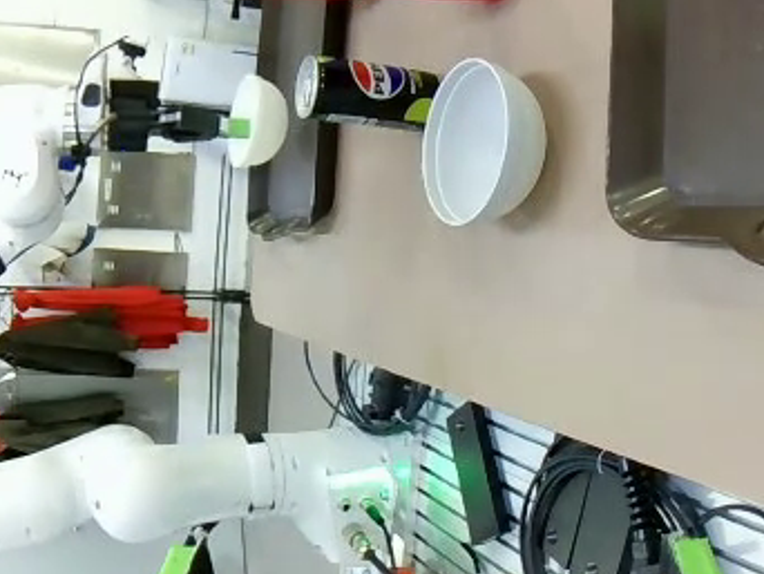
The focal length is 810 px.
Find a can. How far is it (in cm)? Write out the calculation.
Pixel: (338, 90)
Edges: (363, 123), (369, 63)
Size in pixels = √((369 − 363)² + (123 − 63)²) = 60 px
True size ≈ 4.9 cm
Depth = focal length × true size / size in pixels = 810 × 4.9 / 60 = 66.2 cm
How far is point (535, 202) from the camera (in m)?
0.54
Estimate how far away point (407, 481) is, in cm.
100.5
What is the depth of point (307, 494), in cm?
100.8
